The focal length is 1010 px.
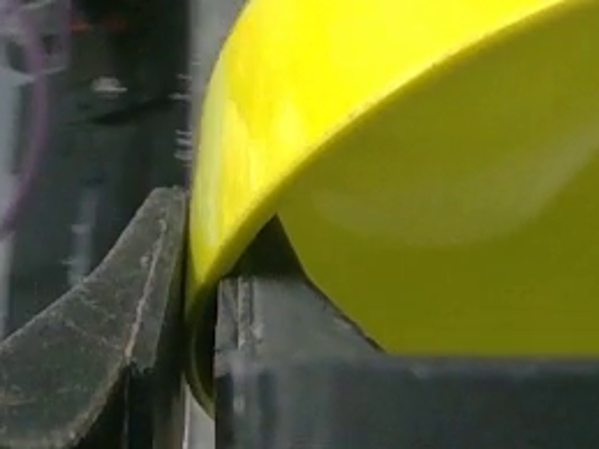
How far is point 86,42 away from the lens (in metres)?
0.607

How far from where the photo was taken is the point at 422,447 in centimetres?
3.4

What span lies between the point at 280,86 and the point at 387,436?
3.08 inches

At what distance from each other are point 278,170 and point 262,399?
67mm

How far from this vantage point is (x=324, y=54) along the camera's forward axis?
0.105 m

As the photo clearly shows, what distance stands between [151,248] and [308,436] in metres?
0.085

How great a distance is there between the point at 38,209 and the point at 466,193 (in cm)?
43.3

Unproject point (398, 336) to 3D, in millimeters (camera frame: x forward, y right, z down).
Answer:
(184, 17, 19)

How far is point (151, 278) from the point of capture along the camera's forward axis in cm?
10.7

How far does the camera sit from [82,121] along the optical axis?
0.589 metres

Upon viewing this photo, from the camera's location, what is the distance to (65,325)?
0.094m

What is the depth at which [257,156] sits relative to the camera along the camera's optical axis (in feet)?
0.349

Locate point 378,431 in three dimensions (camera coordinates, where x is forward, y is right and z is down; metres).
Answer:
(0.034, 0.003, 0.007)

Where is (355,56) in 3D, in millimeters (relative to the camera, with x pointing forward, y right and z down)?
(101, 6, -17)

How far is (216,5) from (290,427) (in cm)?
57.1

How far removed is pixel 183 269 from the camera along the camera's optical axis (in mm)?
117

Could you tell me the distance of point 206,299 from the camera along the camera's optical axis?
0.101m
